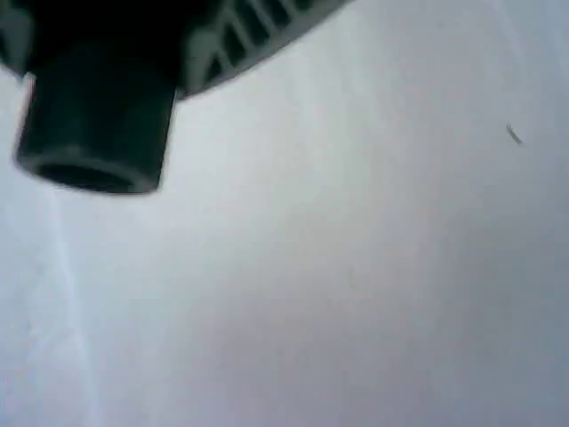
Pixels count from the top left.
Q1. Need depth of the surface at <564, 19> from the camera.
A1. roughly 19.4 centimetres

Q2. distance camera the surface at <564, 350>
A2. roughly 22.5 centimetres

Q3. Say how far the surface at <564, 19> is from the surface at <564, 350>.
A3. roughly 17.6 centimetres

